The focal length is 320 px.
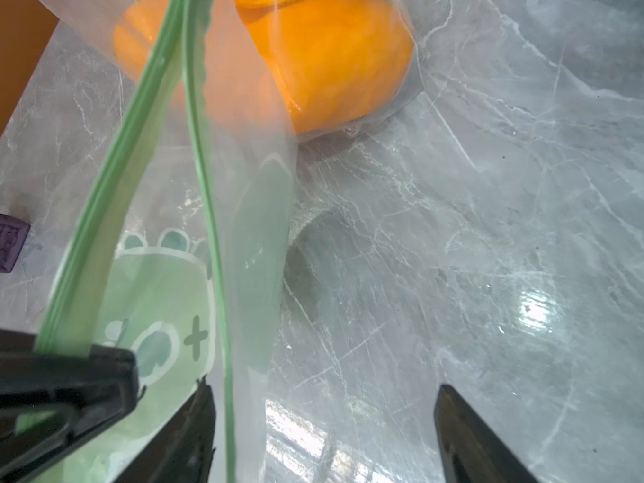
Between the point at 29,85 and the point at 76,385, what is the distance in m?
0.591

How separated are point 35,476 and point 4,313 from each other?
39.3cm

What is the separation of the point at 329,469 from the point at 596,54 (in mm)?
288

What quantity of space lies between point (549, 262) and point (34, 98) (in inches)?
24.91

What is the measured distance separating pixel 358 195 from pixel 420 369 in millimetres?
113

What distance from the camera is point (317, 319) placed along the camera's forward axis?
0.730 feet

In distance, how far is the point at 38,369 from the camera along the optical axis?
7.6 cm

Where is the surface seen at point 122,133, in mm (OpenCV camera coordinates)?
(-49, -25, 77)

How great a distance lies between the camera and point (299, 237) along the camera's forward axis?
0.788 ft

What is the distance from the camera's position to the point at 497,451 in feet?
0.233

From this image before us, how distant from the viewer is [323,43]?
179mm

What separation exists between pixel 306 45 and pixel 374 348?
0.578ft

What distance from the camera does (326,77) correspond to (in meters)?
0.182

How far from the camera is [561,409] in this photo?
16.5 cm

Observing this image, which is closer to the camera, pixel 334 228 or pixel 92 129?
pixel 334 228

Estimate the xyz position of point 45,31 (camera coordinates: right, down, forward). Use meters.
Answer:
(-0.434, -0.309, 0.484)

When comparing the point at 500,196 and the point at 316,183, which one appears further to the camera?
the point at 316,183

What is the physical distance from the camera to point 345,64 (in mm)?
182

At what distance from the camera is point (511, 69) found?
206 mm

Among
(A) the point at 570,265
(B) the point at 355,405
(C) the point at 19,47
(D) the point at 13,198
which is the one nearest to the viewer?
(A) the point at 570,265

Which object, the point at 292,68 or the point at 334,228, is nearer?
the point at 292,68

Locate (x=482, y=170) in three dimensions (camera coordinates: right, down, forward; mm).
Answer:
(103, -43, 201)

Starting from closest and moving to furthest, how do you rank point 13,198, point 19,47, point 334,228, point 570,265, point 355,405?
point 570,265
point 355,405
point 334,228
point 13,198
point 19,47
